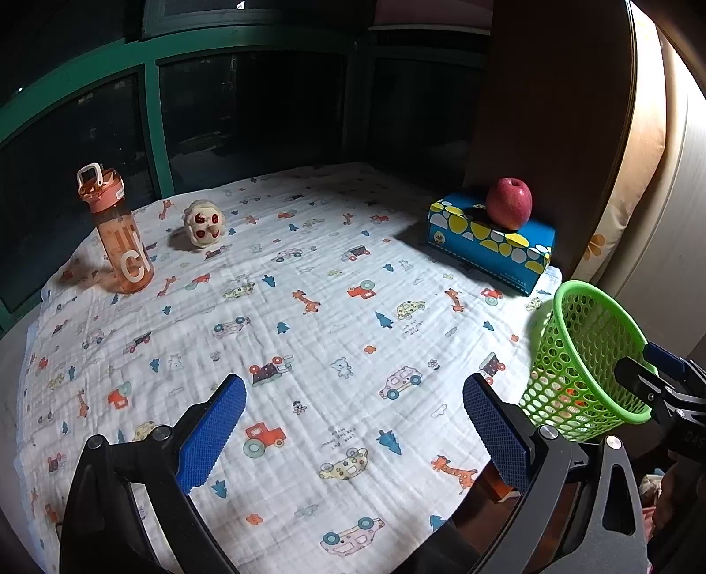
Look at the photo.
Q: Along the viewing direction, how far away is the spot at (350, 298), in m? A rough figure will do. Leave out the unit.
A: 0.38
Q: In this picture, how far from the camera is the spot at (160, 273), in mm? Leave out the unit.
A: 401
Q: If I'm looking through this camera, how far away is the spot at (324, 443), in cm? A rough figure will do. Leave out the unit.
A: 23
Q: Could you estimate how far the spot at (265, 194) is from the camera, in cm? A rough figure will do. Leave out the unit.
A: 64
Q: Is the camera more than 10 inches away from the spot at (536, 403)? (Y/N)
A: Y.
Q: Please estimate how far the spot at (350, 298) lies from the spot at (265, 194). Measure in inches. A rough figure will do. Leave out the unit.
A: 17
